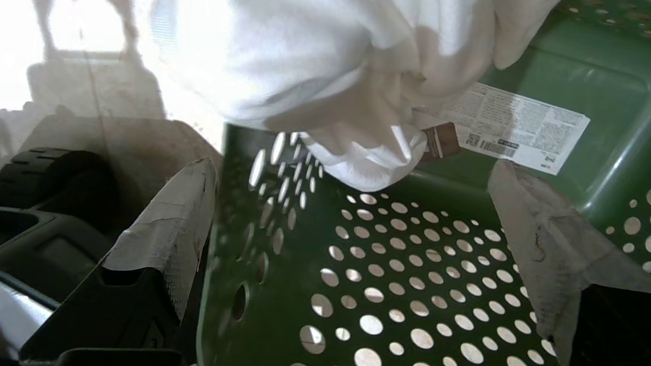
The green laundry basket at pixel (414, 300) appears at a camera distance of 0.30 metres.
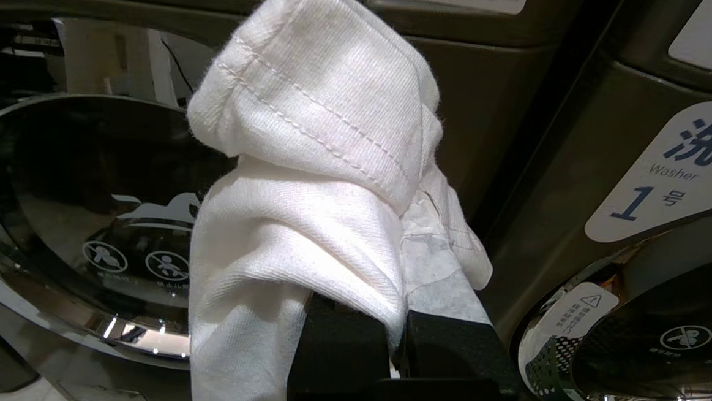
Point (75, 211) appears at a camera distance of 0.41 metres.
